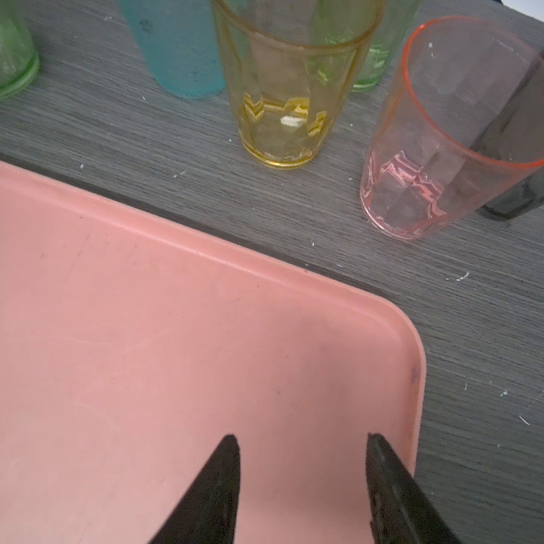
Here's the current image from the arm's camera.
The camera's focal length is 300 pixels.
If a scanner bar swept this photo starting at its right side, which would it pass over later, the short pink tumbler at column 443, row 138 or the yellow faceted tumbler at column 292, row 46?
the yellow faceted tumbler

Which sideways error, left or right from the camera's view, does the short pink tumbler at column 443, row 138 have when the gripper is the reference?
right

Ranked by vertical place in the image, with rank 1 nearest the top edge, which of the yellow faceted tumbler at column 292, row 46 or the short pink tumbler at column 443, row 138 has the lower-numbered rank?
the yellow faceted tumbler

